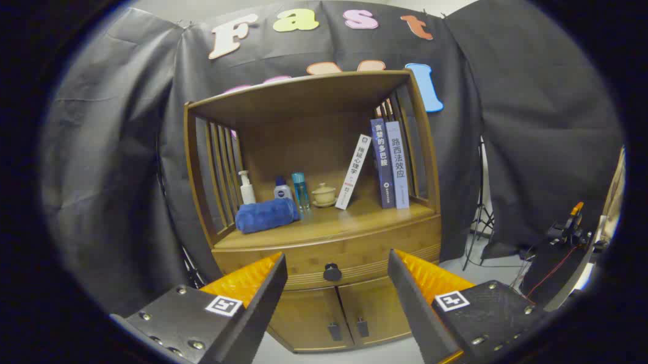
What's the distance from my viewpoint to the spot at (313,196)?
75.2 cm

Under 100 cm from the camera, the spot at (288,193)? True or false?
true

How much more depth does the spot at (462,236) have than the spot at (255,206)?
42.4 cm

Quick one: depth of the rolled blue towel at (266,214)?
52.5 cm

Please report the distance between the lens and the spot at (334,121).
73.4 cm

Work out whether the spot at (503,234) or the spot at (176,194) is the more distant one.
the spot at (503,234)

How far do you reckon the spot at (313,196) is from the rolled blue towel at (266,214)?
26.0 cm

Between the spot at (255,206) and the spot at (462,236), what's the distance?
115.3 cm

